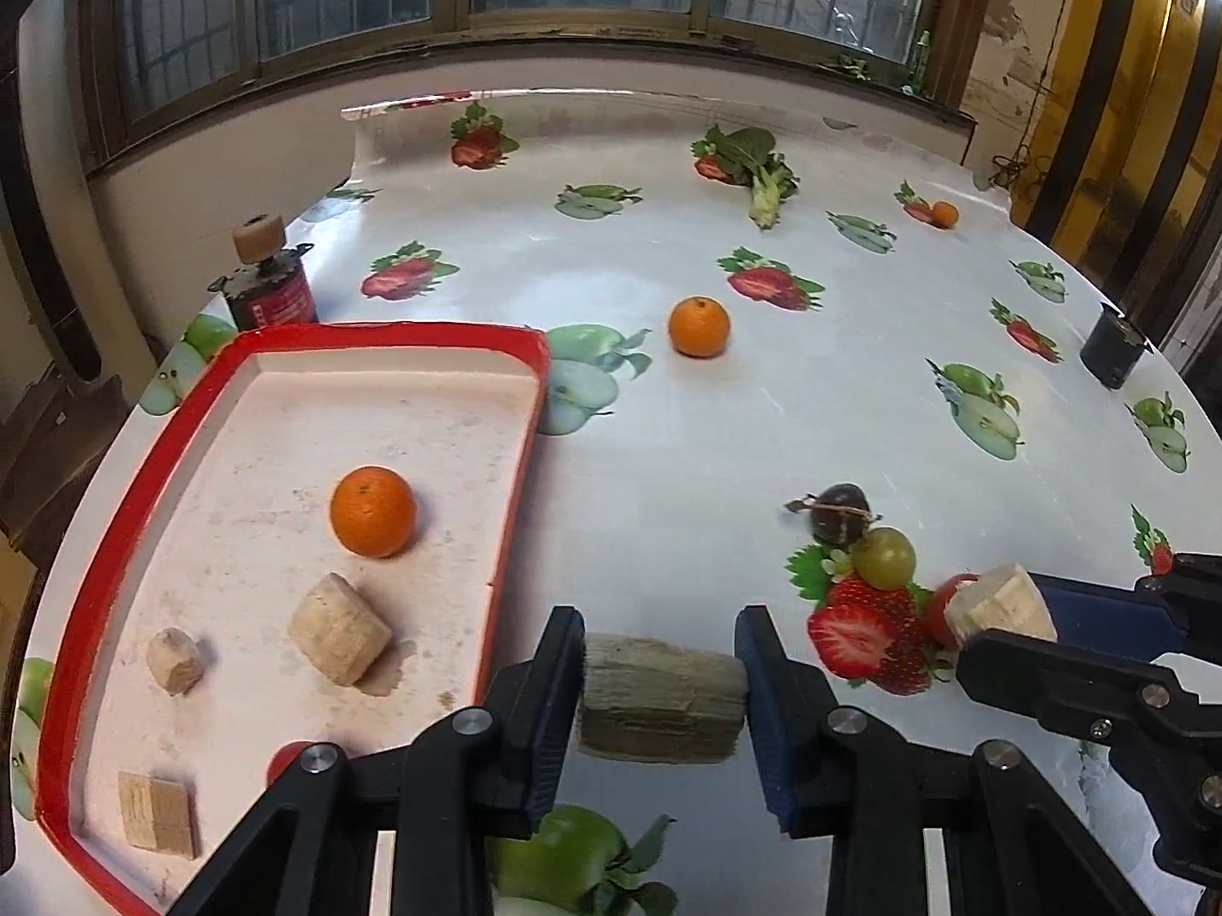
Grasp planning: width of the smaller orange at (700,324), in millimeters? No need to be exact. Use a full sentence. The span of the smaller orange at (700,324) from edge to edge is 35 millimetres.
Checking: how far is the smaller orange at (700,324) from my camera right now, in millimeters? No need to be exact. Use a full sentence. Looking through the camera, the smaller orange at (700,324) is about 278 millimetres away.
